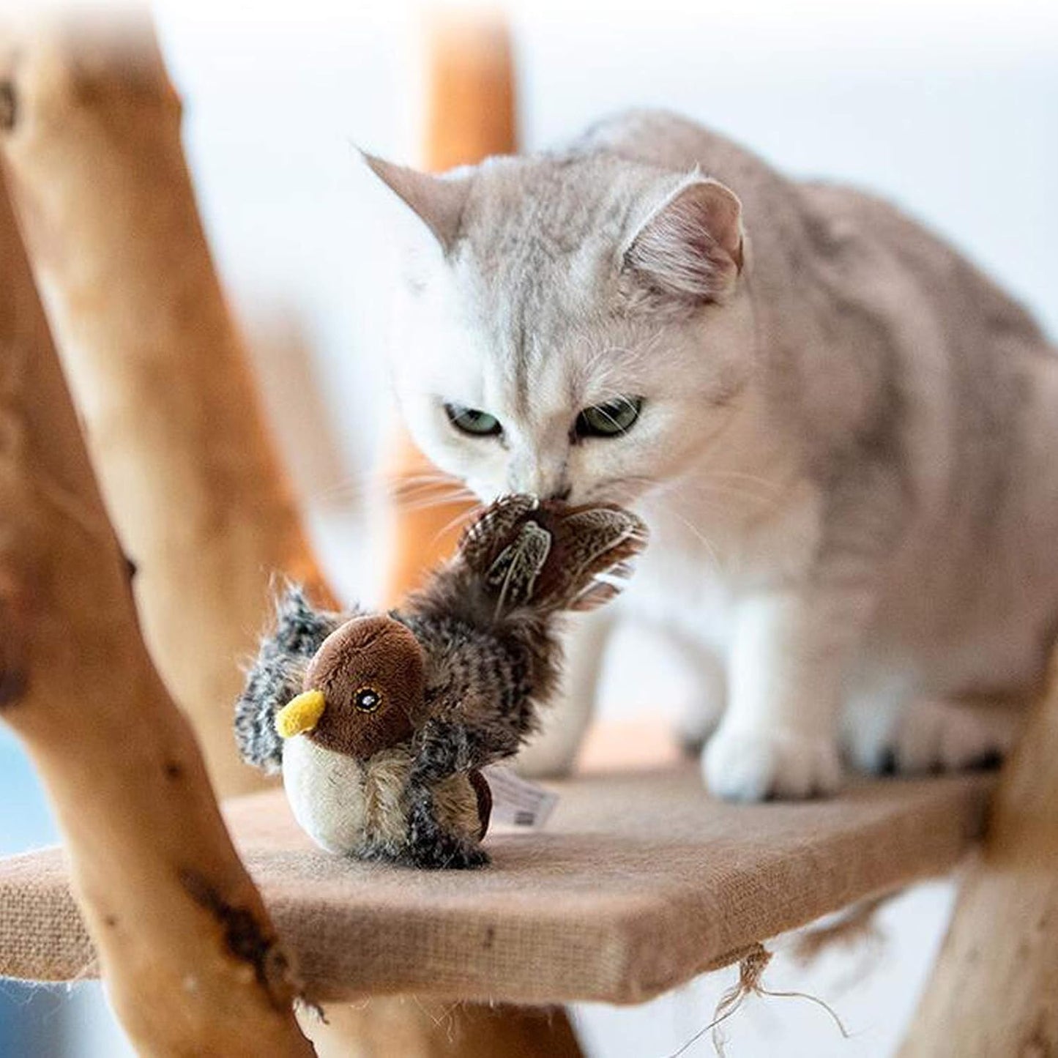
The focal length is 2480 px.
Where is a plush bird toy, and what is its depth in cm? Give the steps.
Position in the image: (428, 684)
Edges: (295, 810), (619, 509)
Apparent span = sqrt((619 - 295)^2 + (810 - 509)^2) = 442 px
True span ≈ 10.6 cm
Distance from the camera = focal length * true span / apparent span = 2480 * 10.6 / 442 = 59.5 cm
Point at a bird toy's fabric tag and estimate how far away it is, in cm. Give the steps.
Position in the image: (518, 800)
Edges: (482, 772), (546, 821)
Apparent span = sqrt((546 - 482)^2 + (821 - 772)^2) = 81 px
True span ≈ 2.1 cm
Distance from the camera = focal length * true span / apparent span = 2480 * 2.1 / 81 = 64.3 cm
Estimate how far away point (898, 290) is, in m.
0.808
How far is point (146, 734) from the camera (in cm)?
52.4
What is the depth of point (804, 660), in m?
0.743
